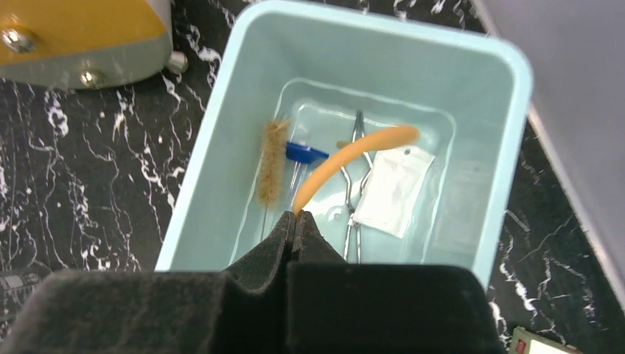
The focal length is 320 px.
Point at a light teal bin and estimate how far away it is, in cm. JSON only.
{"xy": [509, 66], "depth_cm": 20.8}
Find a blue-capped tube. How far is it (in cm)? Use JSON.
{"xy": [306, 154], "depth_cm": 32.4}
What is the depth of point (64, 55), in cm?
31.3
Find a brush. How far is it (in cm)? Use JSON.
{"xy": [271, 163], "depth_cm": 31.7}
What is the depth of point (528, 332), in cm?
30.7
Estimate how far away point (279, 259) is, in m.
0.087
